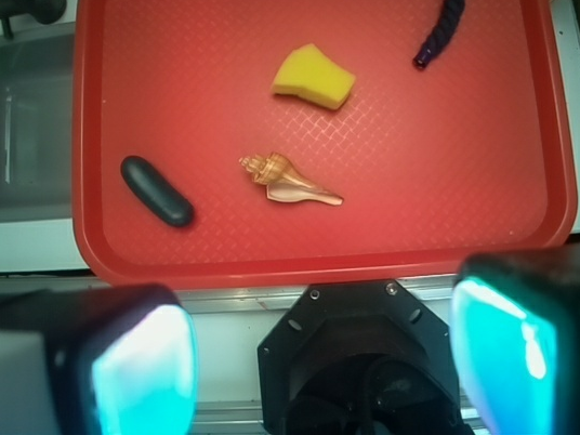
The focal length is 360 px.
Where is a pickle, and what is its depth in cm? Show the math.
Location: (157, 190)
Edge pixels: (123, 160), (187, 224)
Span in the image = sqrt((187 - 123)^2 + (224 - 160)^2) = 91 px
True span ≈ 7.3 cm
Distance from the camera = focal length * true span / span in the image = 360 * 7.3 / 91 = 28.9 cm
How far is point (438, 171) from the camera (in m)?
0.293
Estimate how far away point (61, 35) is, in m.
0.307
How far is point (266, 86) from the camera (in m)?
0.300
